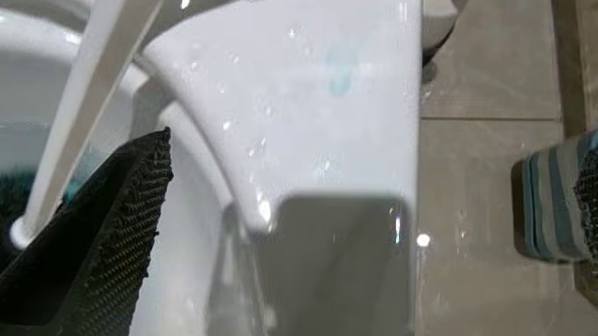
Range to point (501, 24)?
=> roughly 64.3 cm
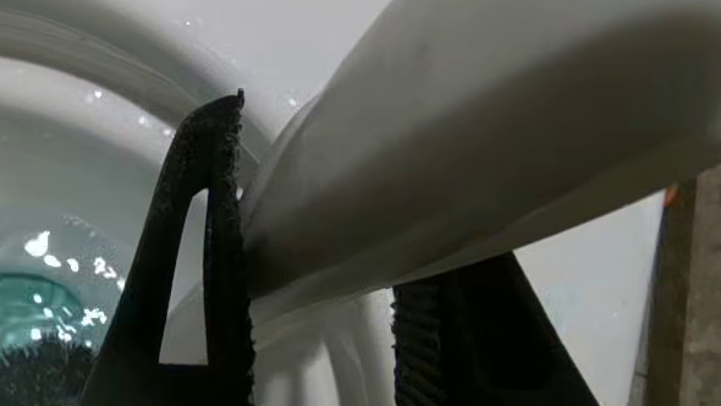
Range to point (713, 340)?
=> roughly 66.1 cm
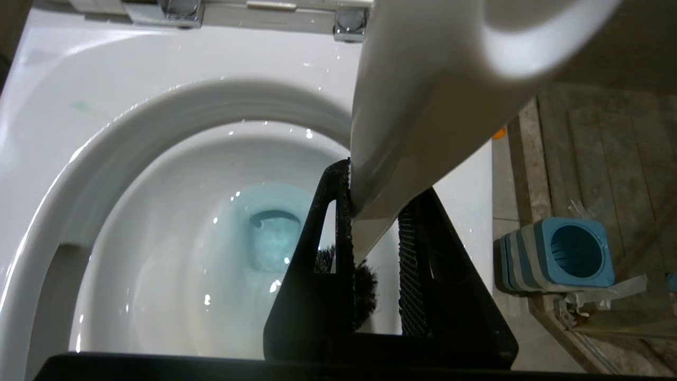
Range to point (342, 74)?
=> roughly 28.1 cm
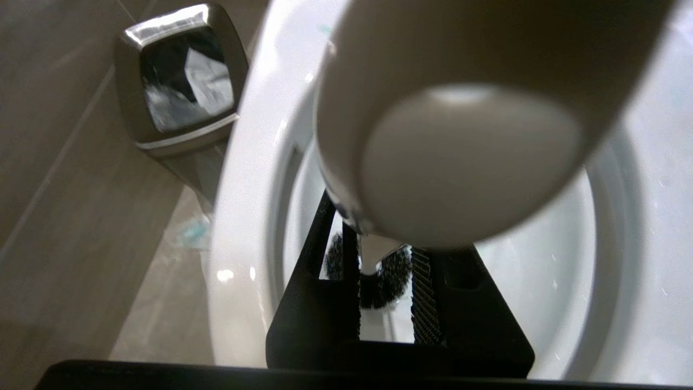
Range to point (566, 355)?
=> roughly 28.0 cm
